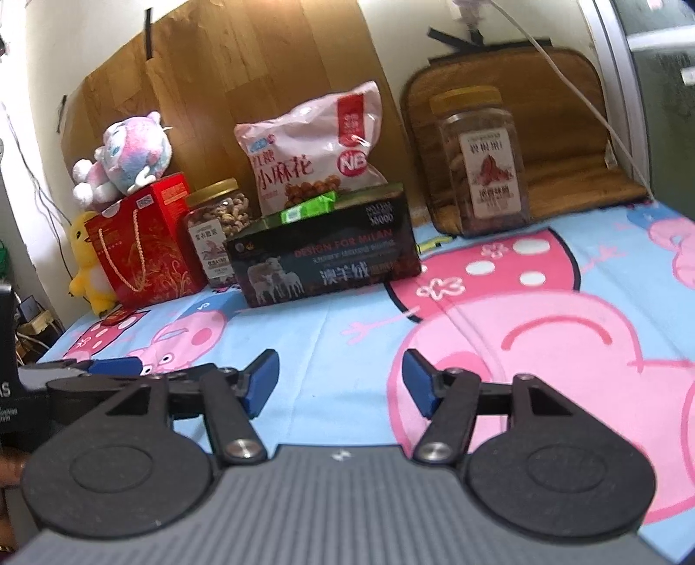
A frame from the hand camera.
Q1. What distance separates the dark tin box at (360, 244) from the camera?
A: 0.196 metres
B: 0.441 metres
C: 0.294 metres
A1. C

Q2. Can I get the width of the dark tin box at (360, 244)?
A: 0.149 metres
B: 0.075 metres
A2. B

